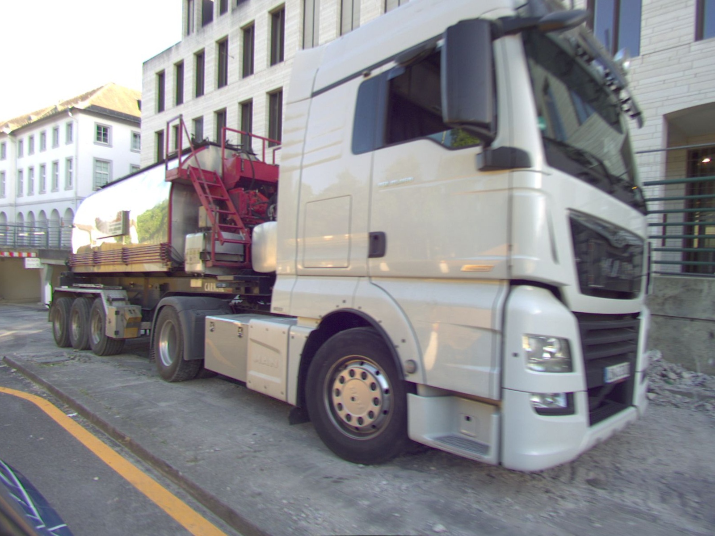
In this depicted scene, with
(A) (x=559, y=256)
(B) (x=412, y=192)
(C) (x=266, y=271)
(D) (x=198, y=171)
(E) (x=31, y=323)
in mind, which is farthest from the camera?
(E) (x=31, y=323)

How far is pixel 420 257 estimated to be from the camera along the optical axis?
2.89 metres

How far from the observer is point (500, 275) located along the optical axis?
2.55 metres

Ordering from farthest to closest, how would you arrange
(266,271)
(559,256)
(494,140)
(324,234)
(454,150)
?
(266,271), (324,234), (454,150), (494,140), (559,256)

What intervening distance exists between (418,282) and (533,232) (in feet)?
2.75

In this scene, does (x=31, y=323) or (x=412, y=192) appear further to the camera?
(x=31, y=323)

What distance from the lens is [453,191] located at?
108 inches

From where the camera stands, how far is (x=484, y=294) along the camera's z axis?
258 centimetres

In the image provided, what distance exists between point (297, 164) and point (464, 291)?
2.06 m

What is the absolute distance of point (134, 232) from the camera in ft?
24.1

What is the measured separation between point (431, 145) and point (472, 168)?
0.37 meters

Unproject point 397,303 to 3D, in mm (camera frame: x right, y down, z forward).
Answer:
(269, 231, 2995)

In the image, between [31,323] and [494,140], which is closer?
[494,140]

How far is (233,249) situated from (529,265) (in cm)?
448

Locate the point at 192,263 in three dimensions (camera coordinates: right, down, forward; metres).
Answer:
(-2.13, -0.06, 5.87)

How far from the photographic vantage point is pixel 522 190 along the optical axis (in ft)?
7.97

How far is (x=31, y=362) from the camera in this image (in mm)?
7341

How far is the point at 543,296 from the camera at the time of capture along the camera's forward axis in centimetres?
241

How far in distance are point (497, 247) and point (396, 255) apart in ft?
2.44

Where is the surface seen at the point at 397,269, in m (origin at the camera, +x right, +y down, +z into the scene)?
(0.28, 0.01, 3.05)

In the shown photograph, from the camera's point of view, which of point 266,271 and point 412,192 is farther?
point 266,271

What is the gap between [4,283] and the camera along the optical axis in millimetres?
30929

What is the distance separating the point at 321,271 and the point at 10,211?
184 ft
